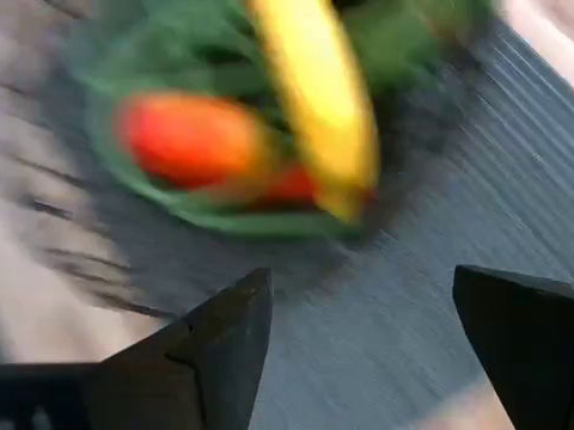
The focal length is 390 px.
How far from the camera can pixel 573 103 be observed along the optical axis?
0.226 m

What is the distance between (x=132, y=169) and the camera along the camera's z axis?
28.5 cm

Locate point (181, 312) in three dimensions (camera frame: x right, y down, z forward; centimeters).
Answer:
(-8.7, 8.1, 33.2)

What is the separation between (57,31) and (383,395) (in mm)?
435

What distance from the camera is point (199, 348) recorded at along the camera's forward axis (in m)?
0.066

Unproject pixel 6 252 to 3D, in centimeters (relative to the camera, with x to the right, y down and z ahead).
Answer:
(-27.5, 3.7, 41.1)

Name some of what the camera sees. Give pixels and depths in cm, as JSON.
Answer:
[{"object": "banana", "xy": [316, 96], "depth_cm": 21.4}]

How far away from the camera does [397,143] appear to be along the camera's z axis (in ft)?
0.878

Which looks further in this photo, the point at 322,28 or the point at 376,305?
the point at 376,305

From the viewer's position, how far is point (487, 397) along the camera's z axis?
0.240 m

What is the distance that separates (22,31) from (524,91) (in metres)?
0.462

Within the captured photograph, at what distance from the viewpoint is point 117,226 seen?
14.14 inches

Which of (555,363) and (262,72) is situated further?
(262,72)

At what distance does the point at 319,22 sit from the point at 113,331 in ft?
1.007

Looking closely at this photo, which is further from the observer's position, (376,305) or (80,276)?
(80,276)

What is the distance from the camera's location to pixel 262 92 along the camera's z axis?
10.34 inches

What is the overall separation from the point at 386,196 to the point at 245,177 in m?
0.099

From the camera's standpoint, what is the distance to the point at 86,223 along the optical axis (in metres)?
0.373
